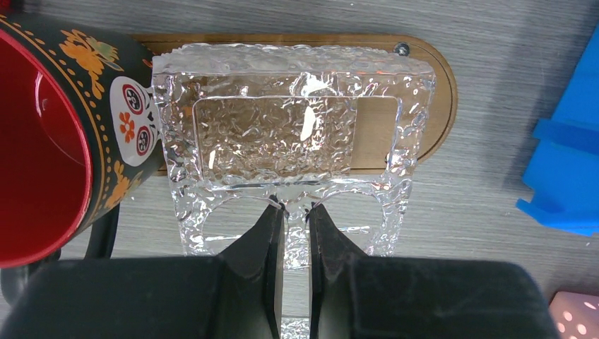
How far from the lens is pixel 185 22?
0.733 ft

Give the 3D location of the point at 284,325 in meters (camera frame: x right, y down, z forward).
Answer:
(-0.016, 0.163, 0.320)

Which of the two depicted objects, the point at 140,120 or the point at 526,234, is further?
the point at 526,234

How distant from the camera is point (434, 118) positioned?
225 millimetres

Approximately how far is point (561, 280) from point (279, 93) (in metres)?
0.37

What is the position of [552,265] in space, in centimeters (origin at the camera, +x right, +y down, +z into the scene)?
(25.4, 9.5, 30.3)

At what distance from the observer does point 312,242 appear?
0.09 meters

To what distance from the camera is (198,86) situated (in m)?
0.10

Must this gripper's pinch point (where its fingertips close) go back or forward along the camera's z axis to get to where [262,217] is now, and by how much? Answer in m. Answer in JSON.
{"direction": "back", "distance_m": 0.034}

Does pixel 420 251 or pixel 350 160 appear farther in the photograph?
pixel 420 251

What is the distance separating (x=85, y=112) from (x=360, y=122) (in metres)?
0.10

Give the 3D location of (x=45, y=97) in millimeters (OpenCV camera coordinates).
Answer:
(-170, -48, 202)

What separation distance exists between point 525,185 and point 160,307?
327 millimetres

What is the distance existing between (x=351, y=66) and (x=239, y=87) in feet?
0.14

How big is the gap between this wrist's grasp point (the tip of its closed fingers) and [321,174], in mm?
28

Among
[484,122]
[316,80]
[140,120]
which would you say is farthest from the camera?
[484,122]

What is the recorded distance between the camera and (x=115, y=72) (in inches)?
5.45

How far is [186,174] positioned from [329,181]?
0.06m

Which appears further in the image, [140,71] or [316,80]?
[140,71]

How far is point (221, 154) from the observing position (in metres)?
0.12

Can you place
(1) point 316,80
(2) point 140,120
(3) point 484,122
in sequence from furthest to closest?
1. (3) point 484,122
2. (2) point 140,120
3. (1) point 316,80

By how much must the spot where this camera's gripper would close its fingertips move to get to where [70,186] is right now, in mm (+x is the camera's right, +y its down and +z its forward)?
(-141, -8, 42)

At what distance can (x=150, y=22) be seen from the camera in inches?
8.77

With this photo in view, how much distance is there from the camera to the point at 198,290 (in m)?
0.03

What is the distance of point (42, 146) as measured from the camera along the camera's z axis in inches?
7.97

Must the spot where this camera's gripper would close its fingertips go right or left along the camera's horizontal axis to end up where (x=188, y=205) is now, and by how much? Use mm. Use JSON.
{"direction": "left", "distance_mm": 42}

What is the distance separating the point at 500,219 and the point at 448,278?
307mm
